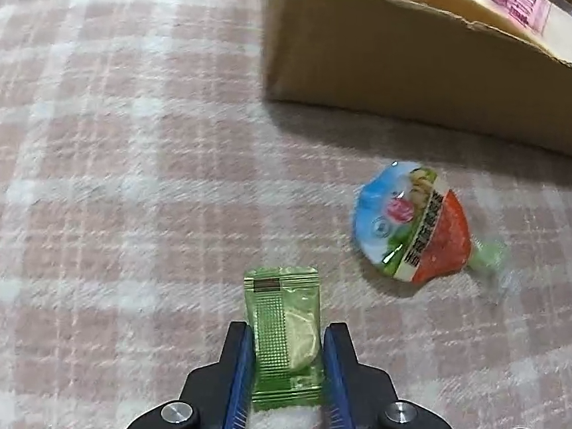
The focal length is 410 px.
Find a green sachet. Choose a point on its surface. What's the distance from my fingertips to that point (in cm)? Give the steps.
Where the fingertips would meet: pixel (287, 336), depth: about 13.1 cm
Green sachet: pixel (285, 333), depth: about 12.5 cm
Ahead = object depth - fingertip depth = 12.5 - 13.1 = -0.6 cm
Right of the fingertips: about -0.1 cm
Down from the fingertips: about -0.3 cm
Straight-line distance = sqrt(ahead^2 + right^2 + down^2) = sqrt((-0.6)^2 + (-0.1)^2 + (-0.3)^2) = 0.7 cm
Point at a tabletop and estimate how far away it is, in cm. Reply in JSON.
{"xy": [30, 160], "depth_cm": 13.6}
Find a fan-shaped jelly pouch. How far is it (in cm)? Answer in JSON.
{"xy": [409, 230], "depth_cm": 13.4}
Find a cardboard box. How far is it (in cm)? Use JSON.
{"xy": [429, 80], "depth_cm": 14.8}
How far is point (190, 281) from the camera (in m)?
0.131
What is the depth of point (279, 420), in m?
0.118
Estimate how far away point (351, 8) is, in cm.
11.6
